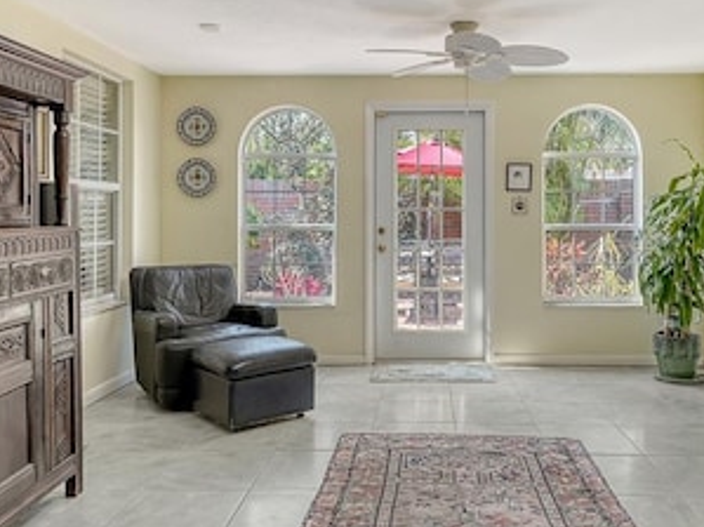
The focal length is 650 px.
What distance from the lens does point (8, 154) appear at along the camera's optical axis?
9.48 feet

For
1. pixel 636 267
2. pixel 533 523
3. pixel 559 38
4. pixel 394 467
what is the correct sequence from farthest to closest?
pixel 636 267, pixel 559 38, pixel 394 467, pixel 533 523

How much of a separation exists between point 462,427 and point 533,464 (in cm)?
66

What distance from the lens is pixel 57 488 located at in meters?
3.13

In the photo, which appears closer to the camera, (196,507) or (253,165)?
(196,507)

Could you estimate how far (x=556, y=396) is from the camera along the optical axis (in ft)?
14.2

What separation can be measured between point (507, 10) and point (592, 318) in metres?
2.78

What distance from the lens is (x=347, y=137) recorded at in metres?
5.30

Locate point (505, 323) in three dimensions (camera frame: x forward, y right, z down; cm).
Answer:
(526, 127, 48)

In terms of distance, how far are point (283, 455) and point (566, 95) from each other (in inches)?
138

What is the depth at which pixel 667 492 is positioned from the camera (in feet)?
9.18

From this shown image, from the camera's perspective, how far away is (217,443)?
3.66 metres

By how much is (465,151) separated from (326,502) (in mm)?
3252

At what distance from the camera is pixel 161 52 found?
182 inches

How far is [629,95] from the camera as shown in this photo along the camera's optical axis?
4977 millimetres

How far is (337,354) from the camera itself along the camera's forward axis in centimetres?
543

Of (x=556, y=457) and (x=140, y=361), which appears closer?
(x=556, y=457)

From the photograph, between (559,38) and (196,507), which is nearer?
(196,507)

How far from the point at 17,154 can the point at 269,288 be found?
280 cm

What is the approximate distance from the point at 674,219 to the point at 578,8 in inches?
72.9

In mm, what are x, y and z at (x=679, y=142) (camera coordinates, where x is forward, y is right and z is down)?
(4949, 2659, -981)

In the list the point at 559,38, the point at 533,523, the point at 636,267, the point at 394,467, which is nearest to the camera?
the point at 533,523

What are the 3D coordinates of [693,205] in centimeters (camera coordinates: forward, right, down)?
(428, 239, -40)
